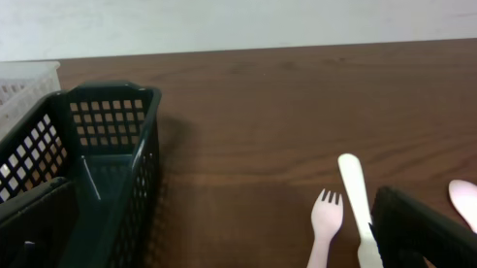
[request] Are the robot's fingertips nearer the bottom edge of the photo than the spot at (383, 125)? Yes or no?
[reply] yes
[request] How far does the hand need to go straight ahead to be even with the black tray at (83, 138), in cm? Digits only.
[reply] 24
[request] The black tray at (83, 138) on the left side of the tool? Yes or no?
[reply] yes
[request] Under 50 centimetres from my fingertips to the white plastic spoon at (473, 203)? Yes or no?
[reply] yes
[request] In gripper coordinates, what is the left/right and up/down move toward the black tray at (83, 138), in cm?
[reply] left 16, down 13
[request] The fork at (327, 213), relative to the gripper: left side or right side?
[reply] right
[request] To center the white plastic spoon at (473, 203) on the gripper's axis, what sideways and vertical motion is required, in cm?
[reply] right 22, down 14
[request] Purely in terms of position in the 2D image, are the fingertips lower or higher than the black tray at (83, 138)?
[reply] lower
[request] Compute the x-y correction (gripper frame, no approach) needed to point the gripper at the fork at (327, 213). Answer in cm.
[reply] right 9, down 14
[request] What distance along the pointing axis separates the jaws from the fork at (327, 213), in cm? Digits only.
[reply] 14
